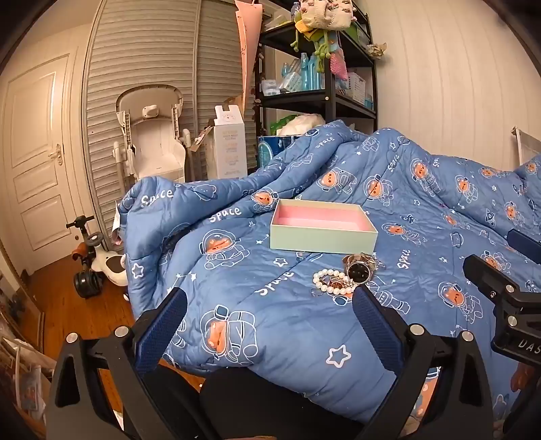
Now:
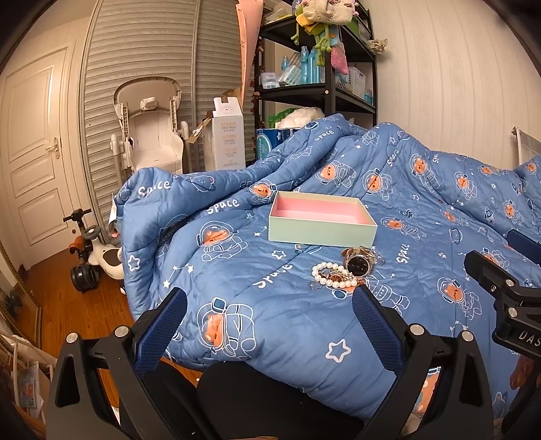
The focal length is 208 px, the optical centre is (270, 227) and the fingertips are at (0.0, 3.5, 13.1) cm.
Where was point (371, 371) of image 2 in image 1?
[371, 376]
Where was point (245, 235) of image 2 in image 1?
[248, 243]
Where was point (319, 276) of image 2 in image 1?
[320, 283]
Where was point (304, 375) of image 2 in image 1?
[305, 380]
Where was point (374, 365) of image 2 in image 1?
[374, 369]
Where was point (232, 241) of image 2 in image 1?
[234, 249]
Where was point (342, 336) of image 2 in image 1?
[342, 342]
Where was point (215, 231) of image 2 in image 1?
[218, 240]
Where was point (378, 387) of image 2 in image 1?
[378, 391]
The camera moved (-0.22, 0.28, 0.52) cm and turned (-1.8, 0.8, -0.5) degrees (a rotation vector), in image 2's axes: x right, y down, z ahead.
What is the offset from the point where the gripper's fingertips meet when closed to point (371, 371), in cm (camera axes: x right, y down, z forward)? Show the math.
Match in image 1: (371, 376)
Lens distortion: too large to triangulate
Depth by eye ~ 15.2 cm
Right of the camera ~ 10.1 cm
Down from the camera ~ 14.3 cm
From the fingertips = (right, down, depth) - fingertips = (10.1, 14.3, 15.2) - (0.0, 3.5, 13.1) = (10.1, 10.8, 2.1) cm
Would closing now pinch that exact spot? no
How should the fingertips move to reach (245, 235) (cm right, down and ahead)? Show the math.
Match in image 1: (248, 243)
Lens distortion: small
Corrected for the turn = (248, 243) rotated by (1.8, -0.8, 0.5) degrees = (245, 236)
Disparity in y = 236 - 235 = 1 px, too small to triangulate
Depth by eye ~ 38.3 cm
Right of the camera ~ -4.5 cm
Down from the camera ~ 1.3 cm
From the fingertips = (right, down, depth) - fingertips = (-4.5, 1.3, 38.3) - (0.0, 3.5, 13.1) = (-4.5, -2.2, 25.2) cm
Would closing now pinch that exact spot? no
